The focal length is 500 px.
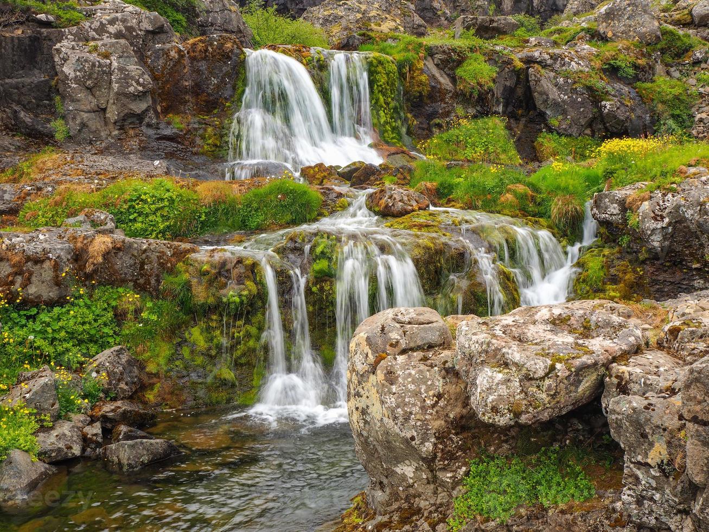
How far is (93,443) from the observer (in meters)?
7.51

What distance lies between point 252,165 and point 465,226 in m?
7.95

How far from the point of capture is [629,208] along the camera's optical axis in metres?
12.0

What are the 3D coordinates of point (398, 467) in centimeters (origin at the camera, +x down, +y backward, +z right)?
(199, -492, 44)

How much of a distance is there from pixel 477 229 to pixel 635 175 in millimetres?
4580

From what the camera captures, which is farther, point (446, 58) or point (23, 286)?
point (446, 58)

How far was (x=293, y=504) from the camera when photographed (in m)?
6.01

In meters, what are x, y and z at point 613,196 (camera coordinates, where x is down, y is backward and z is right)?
(-1.73, -12.35, 6.44)

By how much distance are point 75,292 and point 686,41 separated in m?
30.2

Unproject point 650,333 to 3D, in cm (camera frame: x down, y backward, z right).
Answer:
(71, -521, 310)

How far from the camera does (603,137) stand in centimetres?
2278

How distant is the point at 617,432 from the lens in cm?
380

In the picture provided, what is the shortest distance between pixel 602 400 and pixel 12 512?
666 cm

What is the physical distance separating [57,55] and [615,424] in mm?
19683

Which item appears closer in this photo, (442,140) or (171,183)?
(171,183)

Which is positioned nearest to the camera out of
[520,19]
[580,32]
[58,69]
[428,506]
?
[428,506]

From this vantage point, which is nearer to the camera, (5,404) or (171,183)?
(5,404)

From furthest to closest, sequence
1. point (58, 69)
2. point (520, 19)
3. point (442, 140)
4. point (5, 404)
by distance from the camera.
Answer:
point (520, 19) > point (442, 140) > point (58, 69) > point (5, 404)

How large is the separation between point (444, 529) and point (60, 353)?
7.96 meters

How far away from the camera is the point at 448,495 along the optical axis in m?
4.69

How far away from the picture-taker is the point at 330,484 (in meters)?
6.48

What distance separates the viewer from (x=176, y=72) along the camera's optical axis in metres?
19.0

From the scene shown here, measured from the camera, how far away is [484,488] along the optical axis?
14.9 ft
